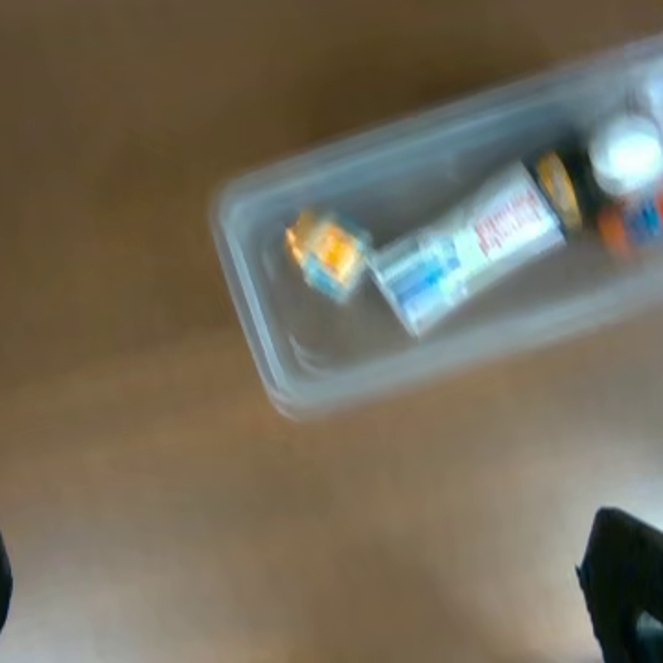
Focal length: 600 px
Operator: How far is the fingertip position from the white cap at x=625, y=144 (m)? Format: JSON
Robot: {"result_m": 0.338}
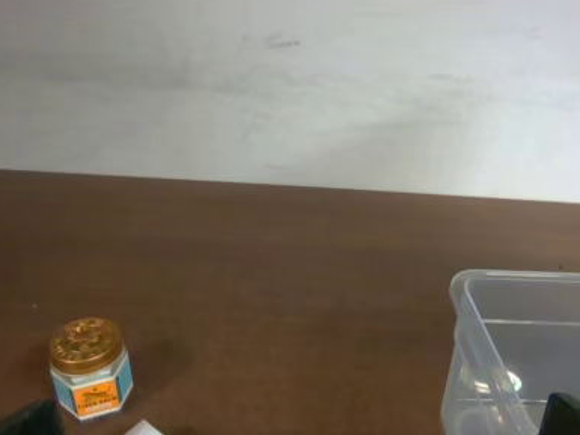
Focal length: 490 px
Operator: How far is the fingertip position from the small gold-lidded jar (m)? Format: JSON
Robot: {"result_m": 0.216}
